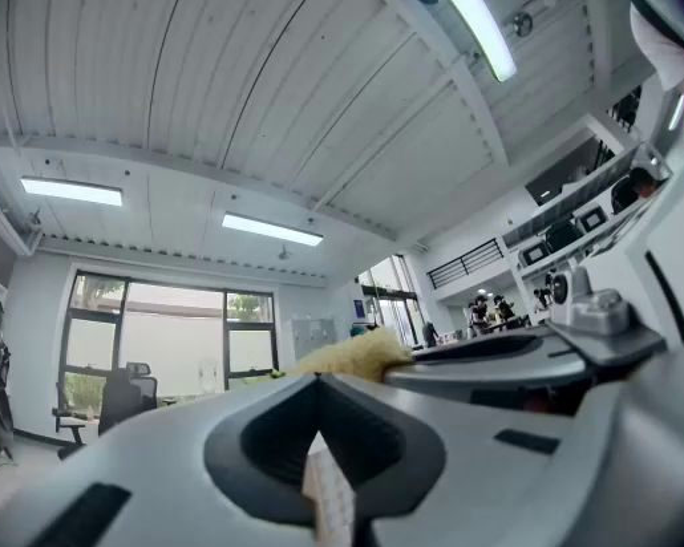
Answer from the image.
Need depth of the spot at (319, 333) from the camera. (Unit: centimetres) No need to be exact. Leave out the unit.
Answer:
339
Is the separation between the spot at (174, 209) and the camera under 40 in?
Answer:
Nope
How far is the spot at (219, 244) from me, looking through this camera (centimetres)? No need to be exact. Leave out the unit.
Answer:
266
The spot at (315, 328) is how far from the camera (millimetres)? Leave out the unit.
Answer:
3392
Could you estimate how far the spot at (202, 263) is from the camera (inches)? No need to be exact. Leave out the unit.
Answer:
112
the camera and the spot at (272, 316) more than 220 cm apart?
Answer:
Yep
